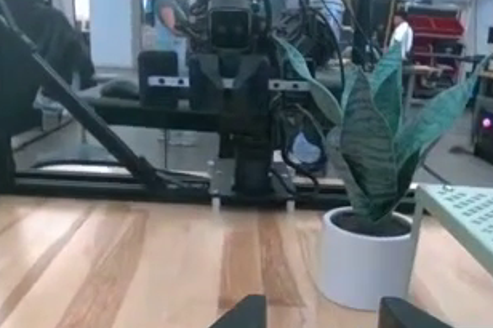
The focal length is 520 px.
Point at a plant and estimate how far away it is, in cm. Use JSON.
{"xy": [375, 144], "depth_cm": 43.8}
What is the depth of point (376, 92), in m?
0.44
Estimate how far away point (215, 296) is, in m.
0.50
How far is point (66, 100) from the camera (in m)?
0.69
